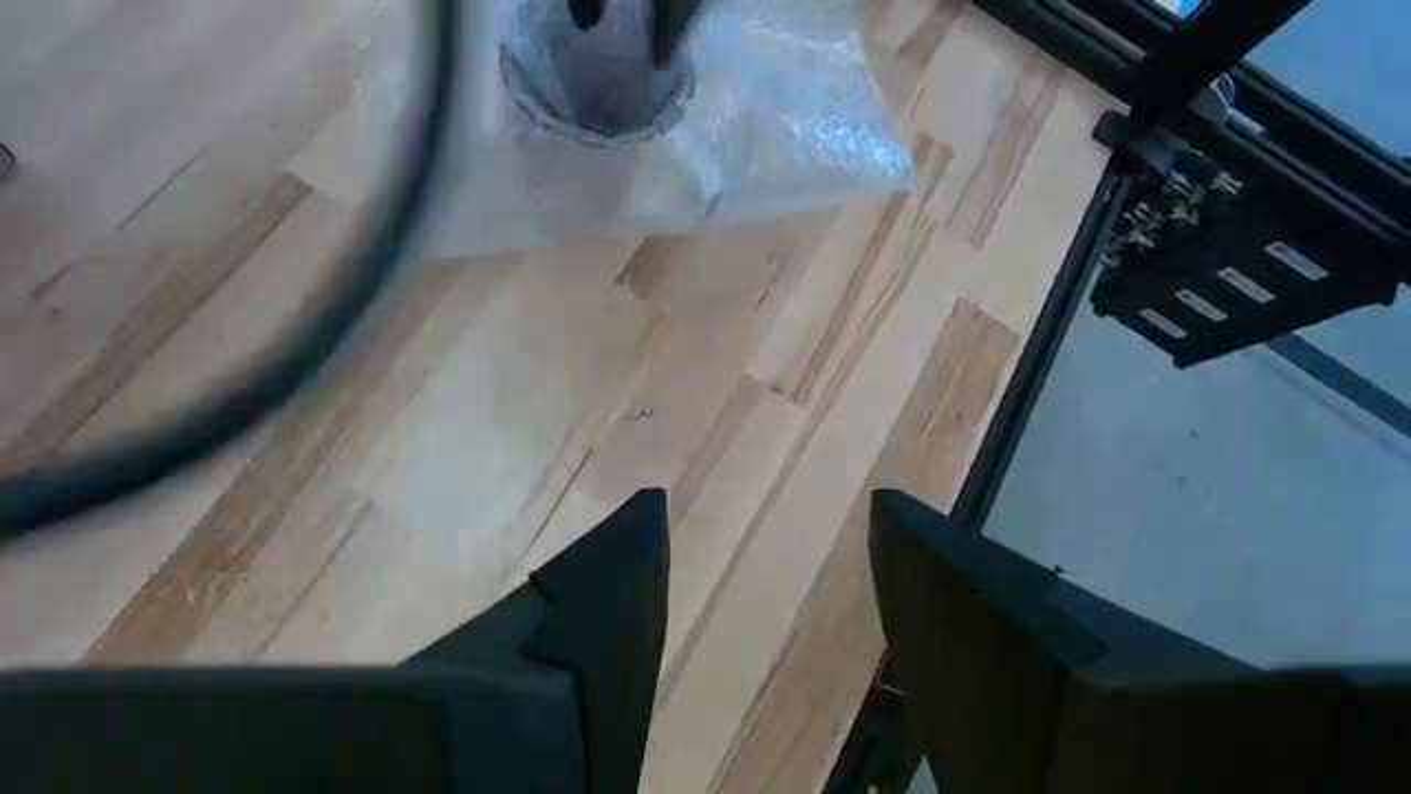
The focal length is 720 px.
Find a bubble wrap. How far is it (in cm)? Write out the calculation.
Position in the image: (625, 184)
Edge pixels: (457, 127), (894, 127)
Size in pixels = 894 - 457 = 437 px
Actual size ≈ 26.8 cm
Distance from the camera = focal length * actual size / size in pixels = 720 * 26.8 / 437 = 44.2 cm
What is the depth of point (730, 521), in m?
0.371
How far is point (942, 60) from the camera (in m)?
0.482
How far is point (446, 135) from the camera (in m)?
0.399
